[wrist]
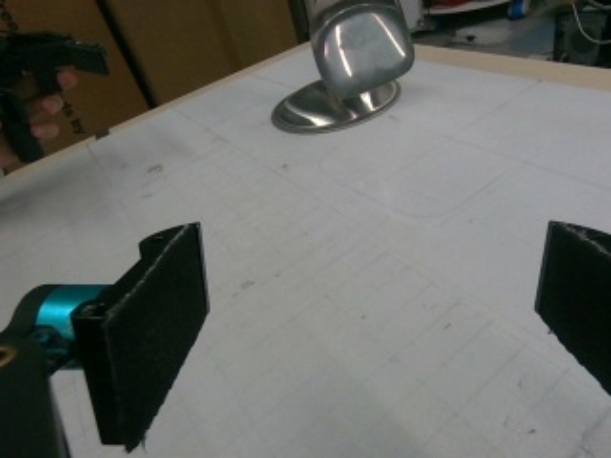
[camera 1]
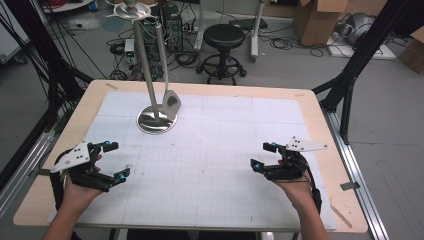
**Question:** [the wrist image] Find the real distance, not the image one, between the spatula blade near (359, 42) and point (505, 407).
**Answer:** 13.7 in

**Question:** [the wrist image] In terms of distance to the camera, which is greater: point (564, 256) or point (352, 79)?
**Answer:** point (352, 79)

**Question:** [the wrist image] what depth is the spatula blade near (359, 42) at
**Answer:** 15.9 in

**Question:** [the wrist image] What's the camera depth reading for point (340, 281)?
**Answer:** 9.9 in

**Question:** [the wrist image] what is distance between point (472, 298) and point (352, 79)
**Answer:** 10.8 in

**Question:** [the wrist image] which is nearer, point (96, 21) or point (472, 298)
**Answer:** point (472, 298)

